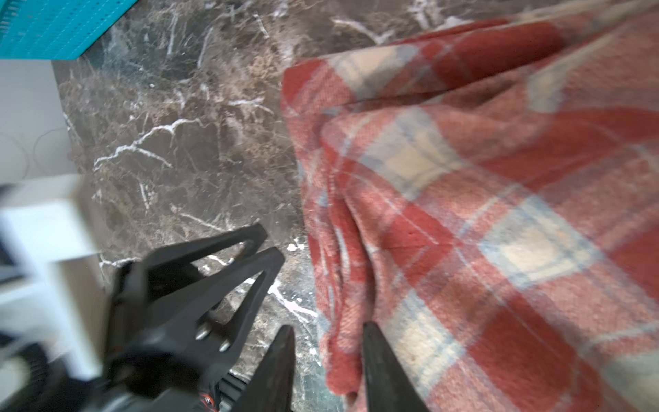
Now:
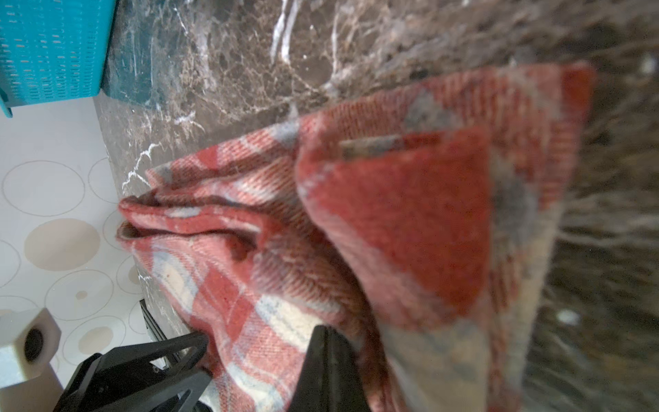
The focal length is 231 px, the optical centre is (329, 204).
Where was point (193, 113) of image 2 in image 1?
[260, 99]
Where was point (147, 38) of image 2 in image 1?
[202, 26]
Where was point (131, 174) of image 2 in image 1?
[123, 148]
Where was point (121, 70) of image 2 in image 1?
[139, 43]
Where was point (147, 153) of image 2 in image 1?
[168, 128]
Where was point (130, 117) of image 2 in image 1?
[144, 90]
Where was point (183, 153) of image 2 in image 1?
[235, 131]
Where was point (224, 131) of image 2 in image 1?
hidden
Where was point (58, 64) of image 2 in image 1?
[61, 24]
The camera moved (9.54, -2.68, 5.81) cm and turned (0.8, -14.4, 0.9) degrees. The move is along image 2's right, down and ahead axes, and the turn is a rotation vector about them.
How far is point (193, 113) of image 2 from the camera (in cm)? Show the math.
Match in image 1: (260, 99)
Lens distortion: small
Corrected for the turn = (260, 99) rotated by (-0.8, 14.4, -0.9) degrees = (319, 108)
Parallax in x = 319 − 193 = 126 px
Pixels from centre = 319 − 329 = -10 px
Depth = (focal length × move right − pixels from centre × move ahead) / parallax = (231 × 9.54 − (-10) × 5.81) / 126 = (2203.74 − (-58.1)) / 126 = 2261.84 / 126 = 18.0 cm
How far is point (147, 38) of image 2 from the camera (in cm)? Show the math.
Match in image 1: (202, 26)
Lens distortion: small, but non-square pixels can throw off triangulation
Depth ≈ 20.9 cm
